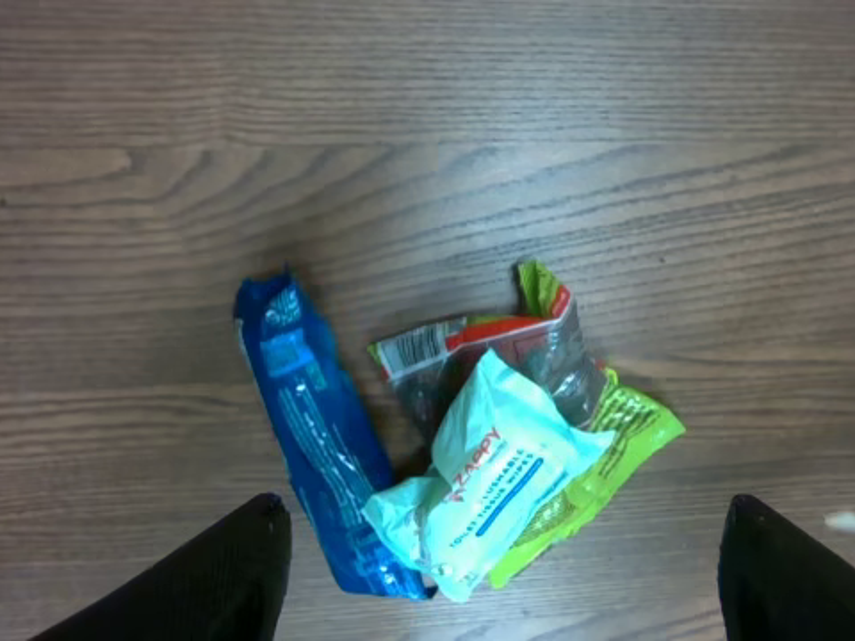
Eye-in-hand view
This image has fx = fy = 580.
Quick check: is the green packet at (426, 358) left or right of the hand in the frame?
Left.
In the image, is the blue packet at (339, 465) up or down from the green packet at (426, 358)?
Down.
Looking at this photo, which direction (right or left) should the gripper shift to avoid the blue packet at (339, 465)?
Right.
